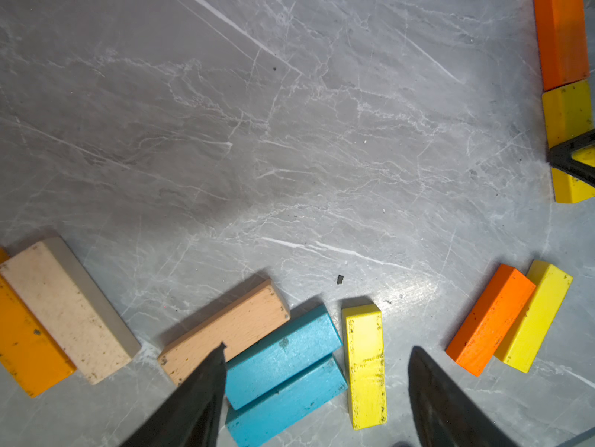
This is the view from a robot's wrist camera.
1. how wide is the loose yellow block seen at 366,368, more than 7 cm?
no
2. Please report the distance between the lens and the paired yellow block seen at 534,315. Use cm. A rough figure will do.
22 cm
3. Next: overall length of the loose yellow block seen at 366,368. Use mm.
94 mm
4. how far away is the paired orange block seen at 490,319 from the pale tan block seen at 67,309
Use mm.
308 mm
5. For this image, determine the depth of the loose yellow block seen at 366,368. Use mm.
196 mm
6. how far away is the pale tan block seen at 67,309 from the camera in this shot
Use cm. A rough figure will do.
16 cm
